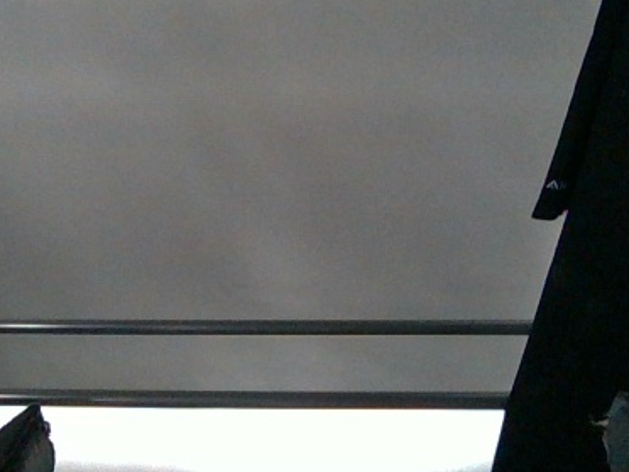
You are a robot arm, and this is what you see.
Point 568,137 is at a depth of 71.9 cm.
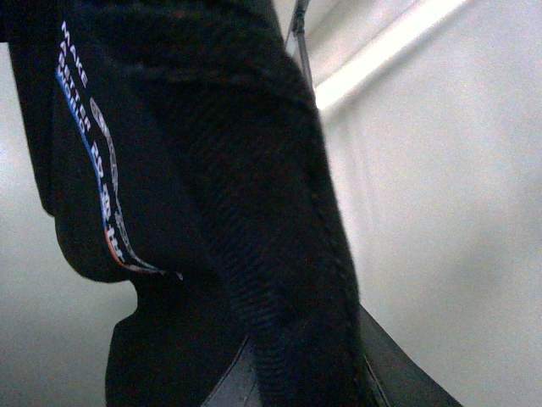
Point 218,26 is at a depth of 6.2 cm.
